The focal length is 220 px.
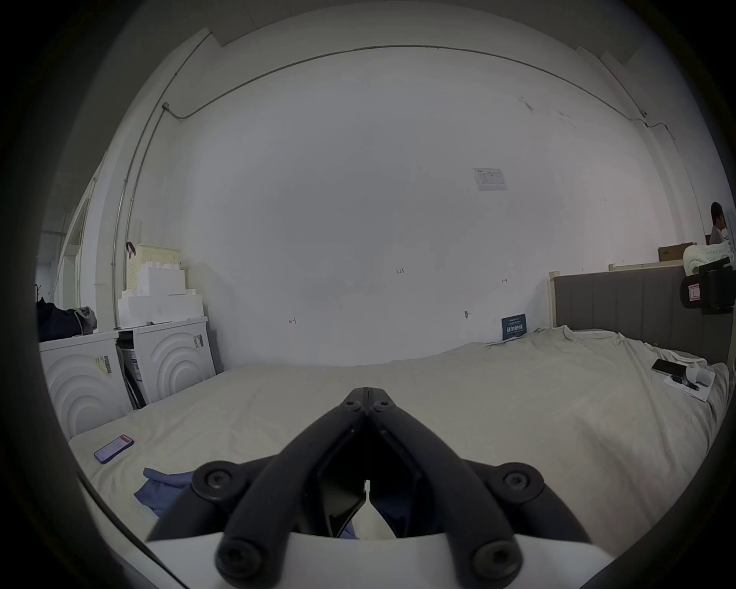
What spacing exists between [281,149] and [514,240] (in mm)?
1356

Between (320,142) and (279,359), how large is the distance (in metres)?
1.176

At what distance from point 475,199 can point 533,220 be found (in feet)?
1.210

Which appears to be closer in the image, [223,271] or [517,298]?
[517,298]

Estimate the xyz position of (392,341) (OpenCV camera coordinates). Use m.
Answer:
(0.109, 0.214, 0.982)

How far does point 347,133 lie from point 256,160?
1.787 feet

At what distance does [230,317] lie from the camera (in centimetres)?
103.0

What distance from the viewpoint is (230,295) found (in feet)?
3.365

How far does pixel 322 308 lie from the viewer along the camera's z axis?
996 mm

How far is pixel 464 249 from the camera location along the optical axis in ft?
3.128

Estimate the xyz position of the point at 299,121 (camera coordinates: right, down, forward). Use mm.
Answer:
(-414, -1038, 983)

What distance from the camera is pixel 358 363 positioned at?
0.993 meters

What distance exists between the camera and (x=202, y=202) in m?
1.029

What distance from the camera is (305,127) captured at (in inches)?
38.63

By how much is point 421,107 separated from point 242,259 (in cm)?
134.1

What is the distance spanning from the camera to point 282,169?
99.2 cm

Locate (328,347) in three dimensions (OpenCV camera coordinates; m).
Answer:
(-0.190, 0.246, 1.000)

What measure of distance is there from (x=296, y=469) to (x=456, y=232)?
3.494 feet

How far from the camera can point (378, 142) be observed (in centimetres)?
96.1
